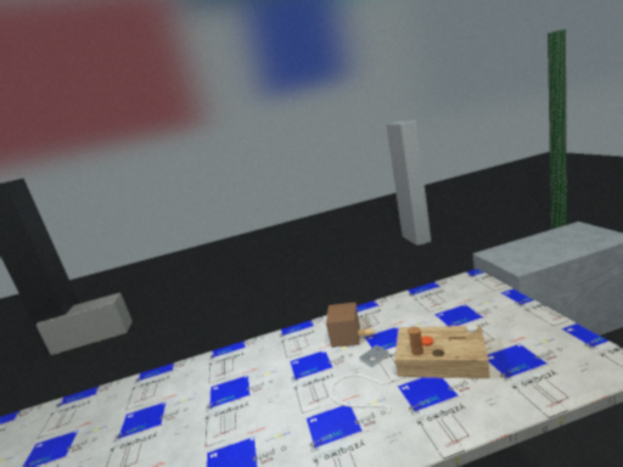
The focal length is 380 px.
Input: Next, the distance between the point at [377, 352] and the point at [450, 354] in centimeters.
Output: Approx. 18.8 centimeters
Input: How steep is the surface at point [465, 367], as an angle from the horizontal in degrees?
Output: Approx. 90°
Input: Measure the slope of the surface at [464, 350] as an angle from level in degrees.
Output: Approx. 0°
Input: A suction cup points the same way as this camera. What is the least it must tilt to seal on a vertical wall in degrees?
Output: Approx. 18°
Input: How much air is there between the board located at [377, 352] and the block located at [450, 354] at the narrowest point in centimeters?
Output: Approx. 2.7 centimeters
